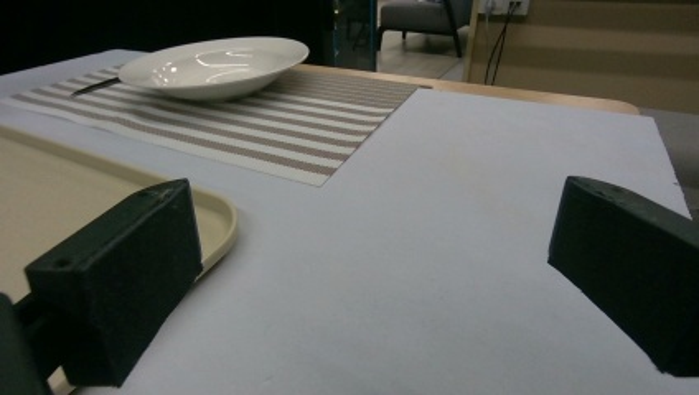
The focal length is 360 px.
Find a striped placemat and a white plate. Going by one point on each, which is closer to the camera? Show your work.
Striped placemat: pixel (287, 132), depth ≈ 32.6 cm
White plate: pixel (216, 69), depth ≈ 46.8 cm
Compare the depths: 32.6 < 46.8
Closer to the camera: striped placemat
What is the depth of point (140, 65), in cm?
42.5
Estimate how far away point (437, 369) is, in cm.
14.1
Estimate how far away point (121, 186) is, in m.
0.254
